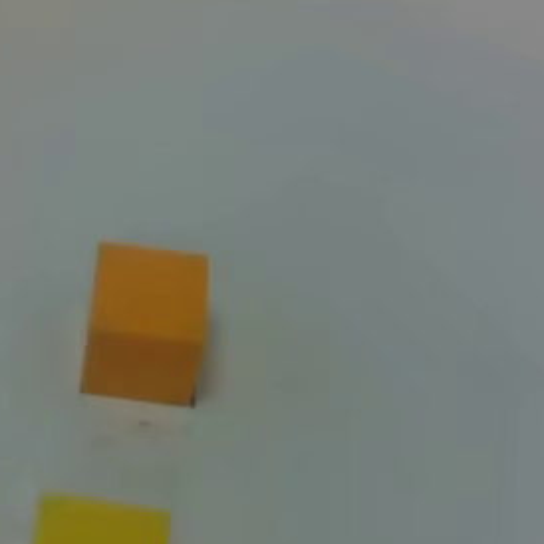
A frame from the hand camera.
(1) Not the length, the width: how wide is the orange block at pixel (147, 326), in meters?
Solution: 0.041
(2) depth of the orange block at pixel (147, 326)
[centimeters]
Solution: 41.6
